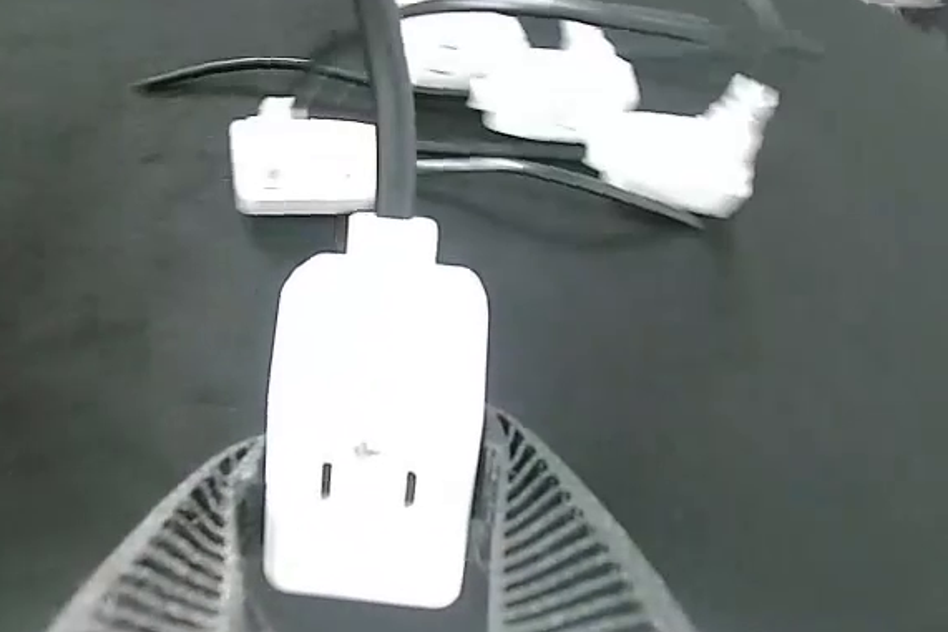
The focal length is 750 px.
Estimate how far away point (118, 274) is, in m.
0.26
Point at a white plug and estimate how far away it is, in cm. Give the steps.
Location: (377, 374)
Opposite edges: (358, 598), (391, 219)
Span in pixels = √((391 - 358)² + (598 - 219)²) = 380 px
True span ≈ 6.3 cm
Depth = focal length · true span / span in pixels = 750 · 6.3 / 380 = 12.4 cm
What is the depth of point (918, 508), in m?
0.28
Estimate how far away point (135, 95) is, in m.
0.28
